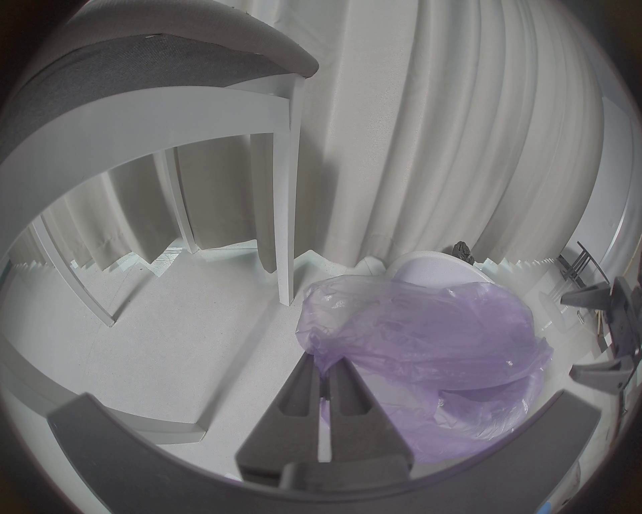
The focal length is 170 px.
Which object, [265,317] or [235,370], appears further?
[265,317]

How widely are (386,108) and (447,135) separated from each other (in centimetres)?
14.3

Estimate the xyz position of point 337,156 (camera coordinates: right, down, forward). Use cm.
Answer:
(3.9, -22.7, 35.0)

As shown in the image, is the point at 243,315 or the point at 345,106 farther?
the point at 243,315

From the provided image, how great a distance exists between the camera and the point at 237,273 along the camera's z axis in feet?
1.54

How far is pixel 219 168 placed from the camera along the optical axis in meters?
0.36

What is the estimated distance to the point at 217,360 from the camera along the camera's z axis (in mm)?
288

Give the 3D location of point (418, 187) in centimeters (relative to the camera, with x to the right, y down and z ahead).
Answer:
(23.8, -17.2, 37.0)

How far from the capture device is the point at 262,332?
1.161 feet

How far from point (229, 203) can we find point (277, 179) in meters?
0.28

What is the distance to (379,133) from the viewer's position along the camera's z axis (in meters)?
0.28

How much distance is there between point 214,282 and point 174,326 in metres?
0.16

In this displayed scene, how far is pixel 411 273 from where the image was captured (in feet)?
0.75

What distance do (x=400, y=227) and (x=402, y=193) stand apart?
0.304ft

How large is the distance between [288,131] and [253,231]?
1.288ft

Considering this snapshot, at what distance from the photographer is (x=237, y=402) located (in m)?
0.24

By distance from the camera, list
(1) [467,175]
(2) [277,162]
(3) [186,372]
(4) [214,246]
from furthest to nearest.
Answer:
(4) [214,246] → (1) [467,175] → (3) [186,372] → (2) [277,162]

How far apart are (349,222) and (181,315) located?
0.48m

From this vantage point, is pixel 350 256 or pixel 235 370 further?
pixel 350 256

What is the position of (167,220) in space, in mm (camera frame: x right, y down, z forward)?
(-473, -117, 422)

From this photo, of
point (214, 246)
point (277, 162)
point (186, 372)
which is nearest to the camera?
point (277, 162)

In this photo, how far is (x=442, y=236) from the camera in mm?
462

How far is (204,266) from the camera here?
47.1 cm
